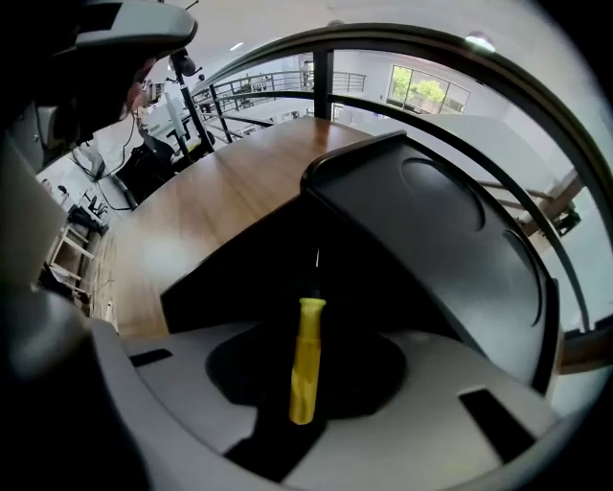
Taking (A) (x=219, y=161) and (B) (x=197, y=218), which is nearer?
(B) (x=197, y=218)

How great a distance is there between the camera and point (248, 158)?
9.93 inches

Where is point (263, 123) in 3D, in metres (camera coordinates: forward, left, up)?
(0.757, 0.276, 0.748)

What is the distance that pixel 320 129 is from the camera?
1.032 ft

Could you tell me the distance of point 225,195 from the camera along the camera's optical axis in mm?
201

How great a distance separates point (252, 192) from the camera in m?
0.199

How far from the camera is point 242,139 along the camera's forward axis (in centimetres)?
31.0

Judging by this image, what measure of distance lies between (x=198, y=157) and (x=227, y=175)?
157.5cm

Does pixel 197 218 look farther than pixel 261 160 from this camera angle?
No

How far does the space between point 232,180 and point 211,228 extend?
0.099 m

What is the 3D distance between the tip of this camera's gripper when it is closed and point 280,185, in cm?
16.7

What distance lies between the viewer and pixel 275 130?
32.3 centimetres

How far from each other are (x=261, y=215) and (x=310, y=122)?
361 millimetres

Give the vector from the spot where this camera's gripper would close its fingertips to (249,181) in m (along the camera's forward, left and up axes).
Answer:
(0.106, 0.085, 0.147)

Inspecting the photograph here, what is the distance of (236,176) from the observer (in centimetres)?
22.3

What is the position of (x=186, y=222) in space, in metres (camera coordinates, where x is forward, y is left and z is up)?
(0.180, 0.182, 0.028)

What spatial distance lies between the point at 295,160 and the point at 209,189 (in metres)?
0.158

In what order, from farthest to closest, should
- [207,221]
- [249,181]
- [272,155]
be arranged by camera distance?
[272,155] → [249,181] → [207,221]

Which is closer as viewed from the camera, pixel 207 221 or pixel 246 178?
pixel 207 221

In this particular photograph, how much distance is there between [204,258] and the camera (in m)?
0.145

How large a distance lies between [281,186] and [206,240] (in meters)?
0.124

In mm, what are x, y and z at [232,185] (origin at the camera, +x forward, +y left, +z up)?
(211, 121, 89)

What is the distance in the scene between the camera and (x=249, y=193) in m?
0.198

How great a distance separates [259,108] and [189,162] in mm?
4287

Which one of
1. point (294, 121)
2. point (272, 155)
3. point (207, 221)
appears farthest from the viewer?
point (294, 121)
